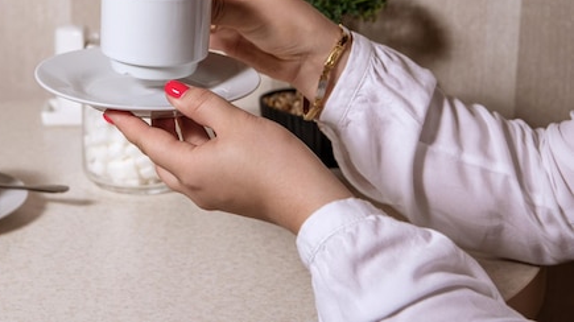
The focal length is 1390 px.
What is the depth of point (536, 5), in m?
1.357
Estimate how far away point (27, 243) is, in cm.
105.9
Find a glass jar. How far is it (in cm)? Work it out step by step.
Pixel: (115, 159)
Edges: (82, 122), (149, 193)
Apparent size = sqrt((149 - 82)^2 + (193 - 122)^2) = 98 px
Real size ≈ 8.2 cm
Depth = focal length * real size / apparent size = 1390 * 8.2 / 98 = 116.3 cm
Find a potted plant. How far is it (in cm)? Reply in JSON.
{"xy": [335, 7], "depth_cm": 128.9}
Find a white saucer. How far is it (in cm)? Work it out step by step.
Pixel: (129, 90)
Edges: (34, 77), (256, 82)
Apparent size = sqrt((256 - 34)^2 + (82 - 77)^2) = 222 px
Real size ≈ 16.1 cm
Depth = focal length * real size / apparent size = 1390 * 16.1 / 222 = 100.8 cm
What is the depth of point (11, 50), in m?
1.579
